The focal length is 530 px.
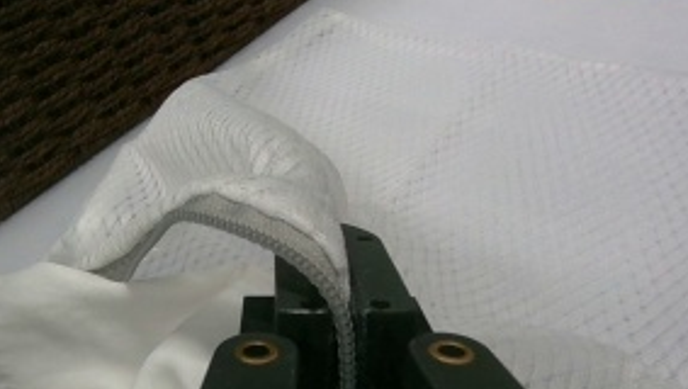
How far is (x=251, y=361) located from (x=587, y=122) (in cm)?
24.8

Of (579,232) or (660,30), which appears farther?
(660,30)

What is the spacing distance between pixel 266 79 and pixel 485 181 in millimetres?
154

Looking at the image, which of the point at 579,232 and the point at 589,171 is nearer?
the point at 579,232

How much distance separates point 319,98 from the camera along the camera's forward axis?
30.9cm

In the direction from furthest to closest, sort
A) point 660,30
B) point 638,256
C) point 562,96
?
1. point 660,30
2. point 562,96
3. point 638,256

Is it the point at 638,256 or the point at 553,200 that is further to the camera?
the point at 553,200

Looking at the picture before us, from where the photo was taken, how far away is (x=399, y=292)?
84mm

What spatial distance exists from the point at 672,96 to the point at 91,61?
0.29m

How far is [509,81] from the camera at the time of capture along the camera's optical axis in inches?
12.00

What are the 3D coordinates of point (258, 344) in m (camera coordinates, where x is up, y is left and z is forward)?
(-0.020, 0.012, 0.070)

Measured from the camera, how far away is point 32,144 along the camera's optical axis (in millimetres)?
250

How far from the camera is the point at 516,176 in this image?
24.7 cm

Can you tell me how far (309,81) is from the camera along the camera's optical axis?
323mm

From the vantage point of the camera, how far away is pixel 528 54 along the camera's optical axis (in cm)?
32.3

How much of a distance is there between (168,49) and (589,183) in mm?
231

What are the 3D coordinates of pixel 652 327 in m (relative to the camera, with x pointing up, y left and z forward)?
(-0.045, -0.103, 0.187)

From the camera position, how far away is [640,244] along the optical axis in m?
0.21

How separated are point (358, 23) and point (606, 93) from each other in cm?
16.0

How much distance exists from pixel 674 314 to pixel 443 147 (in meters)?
0.12

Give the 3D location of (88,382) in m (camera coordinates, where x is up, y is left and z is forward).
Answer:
(-0.051, 0.069, 0.133)

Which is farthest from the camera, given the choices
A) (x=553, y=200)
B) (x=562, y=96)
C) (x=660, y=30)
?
(x=660, y=30)

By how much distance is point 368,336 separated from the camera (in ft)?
0.25
